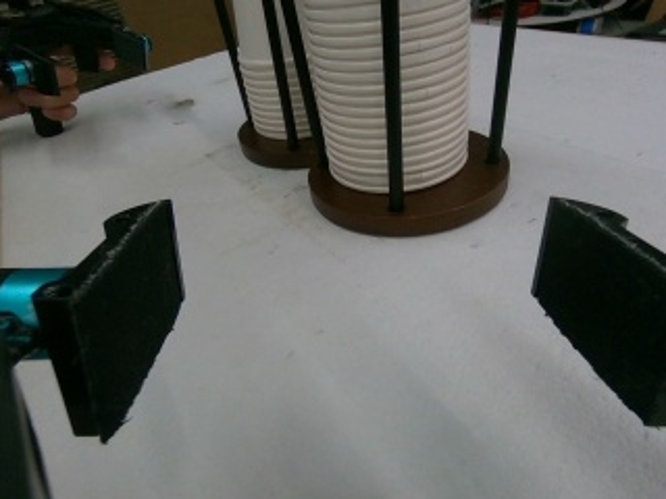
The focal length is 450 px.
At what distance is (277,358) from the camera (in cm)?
16.5

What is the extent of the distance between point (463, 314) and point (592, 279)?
3.24 inches

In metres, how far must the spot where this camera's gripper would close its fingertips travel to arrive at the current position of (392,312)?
0.068

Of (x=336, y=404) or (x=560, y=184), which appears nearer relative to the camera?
(x=336, y=404)

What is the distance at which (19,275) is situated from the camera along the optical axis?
0.258ft

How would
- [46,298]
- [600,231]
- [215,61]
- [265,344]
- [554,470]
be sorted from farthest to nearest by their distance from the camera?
[215,61] > [265,344] > [554,470] > [600,231] > [46,298]

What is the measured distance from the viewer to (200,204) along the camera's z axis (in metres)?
0.269

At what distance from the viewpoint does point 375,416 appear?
0.462 ft

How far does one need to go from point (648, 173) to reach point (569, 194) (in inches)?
1.72

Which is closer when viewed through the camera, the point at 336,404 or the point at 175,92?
the point at 336,404

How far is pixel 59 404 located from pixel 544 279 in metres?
0.166

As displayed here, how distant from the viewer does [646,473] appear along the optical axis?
0.117 metres

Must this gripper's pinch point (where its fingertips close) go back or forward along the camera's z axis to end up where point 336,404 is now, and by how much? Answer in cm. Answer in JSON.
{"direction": "forward", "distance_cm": 3.4}

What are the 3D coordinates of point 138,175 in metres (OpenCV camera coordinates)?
(-0.140, -0.053, 0.320)

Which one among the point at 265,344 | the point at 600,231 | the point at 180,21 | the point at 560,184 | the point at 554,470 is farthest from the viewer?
the point at 180,21

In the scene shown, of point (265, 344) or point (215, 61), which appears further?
point (215, 61)

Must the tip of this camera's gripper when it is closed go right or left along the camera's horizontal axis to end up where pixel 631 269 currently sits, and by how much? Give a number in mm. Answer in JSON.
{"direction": "right", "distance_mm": 46}

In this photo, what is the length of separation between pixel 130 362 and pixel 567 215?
9.3 cm

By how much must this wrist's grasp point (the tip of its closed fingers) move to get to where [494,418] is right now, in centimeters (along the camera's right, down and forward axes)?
(4.2, 4.4, 2.2)

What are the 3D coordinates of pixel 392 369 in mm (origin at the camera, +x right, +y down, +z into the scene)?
(20, 41, 154)

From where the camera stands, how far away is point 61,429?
0.152 metres

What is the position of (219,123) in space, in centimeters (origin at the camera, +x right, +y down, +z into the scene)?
(-9.6, -10.7, 38.1)

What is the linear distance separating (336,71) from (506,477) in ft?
0.542

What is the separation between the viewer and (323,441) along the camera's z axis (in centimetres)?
13.6

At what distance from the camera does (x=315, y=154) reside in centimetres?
27.9

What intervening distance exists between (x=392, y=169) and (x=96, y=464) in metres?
0.156

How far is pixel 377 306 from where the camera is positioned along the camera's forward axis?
0.590 ft
